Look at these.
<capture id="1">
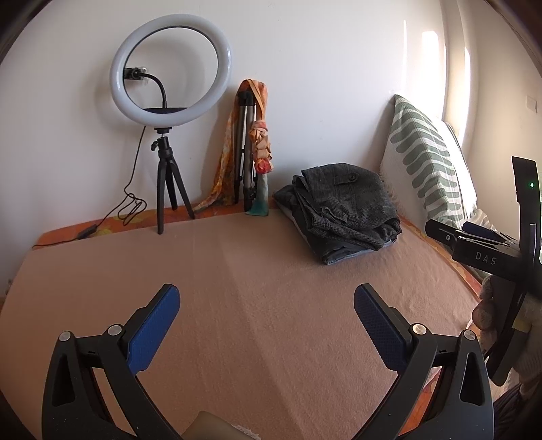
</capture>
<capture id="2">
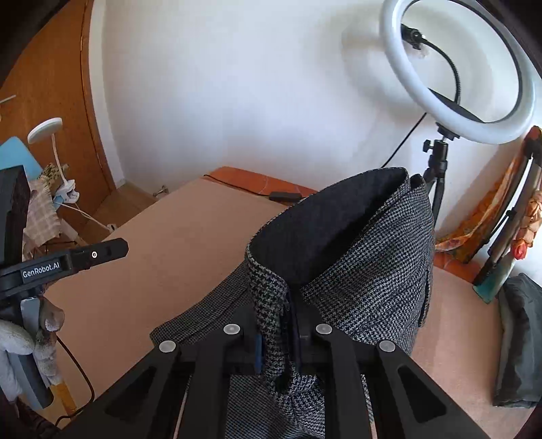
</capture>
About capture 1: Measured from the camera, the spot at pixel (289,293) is 32.2 cm away.
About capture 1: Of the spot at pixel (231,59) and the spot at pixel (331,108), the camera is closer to the spot at pixel (231,59).
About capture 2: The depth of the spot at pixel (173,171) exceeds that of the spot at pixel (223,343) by 71.4 cm.
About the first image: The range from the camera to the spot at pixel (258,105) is 39.2 cm.
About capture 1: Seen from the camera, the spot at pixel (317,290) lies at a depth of 33.0 cm.
